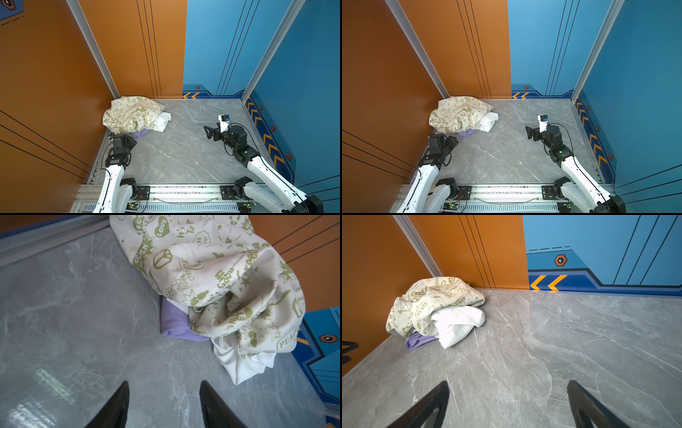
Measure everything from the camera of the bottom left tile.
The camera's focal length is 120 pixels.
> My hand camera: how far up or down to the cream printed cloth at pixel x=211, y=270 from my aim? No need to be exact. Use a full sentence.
In the gripper frame, the vertical correction needed to align with the cream printed cloth at pixel x=211, y=270 is 72 mm up.
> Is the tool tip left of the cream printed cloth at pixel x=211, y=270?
Yes.
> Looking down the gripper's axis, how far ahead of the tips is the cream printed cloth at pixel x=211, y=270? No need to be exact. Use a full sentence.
For the fingertips to be even with the cream printed cloth at pixel x=211, y=270, the arm must advance 93 mm.
